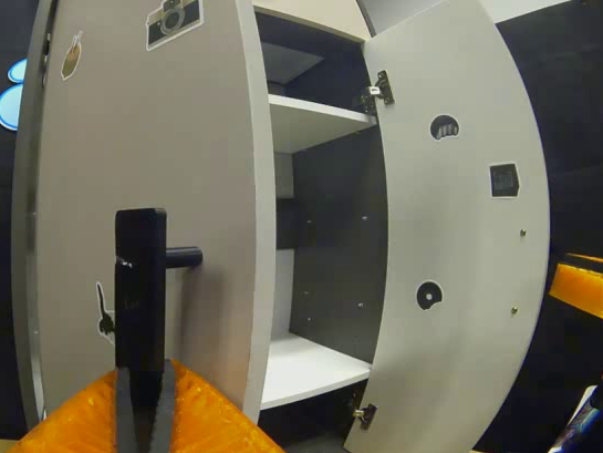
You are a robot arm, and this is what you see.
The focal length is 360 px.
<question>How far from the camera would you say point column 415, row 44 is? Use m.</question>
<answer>0.148m.</answer>
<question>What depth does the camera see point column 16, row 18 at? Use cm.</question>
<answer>14.6cm.</answer>
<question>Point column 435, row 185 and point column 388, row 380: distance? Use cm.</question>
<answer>10.7cm.</answer>
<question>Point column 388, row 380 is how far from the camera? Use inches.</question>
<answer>6.6in.</answer>
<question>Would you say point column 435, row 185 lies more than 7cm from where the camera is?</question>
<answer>Yes.</answer>
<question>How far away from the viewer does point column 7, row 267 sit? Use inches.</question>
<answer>5.9in.</answer>
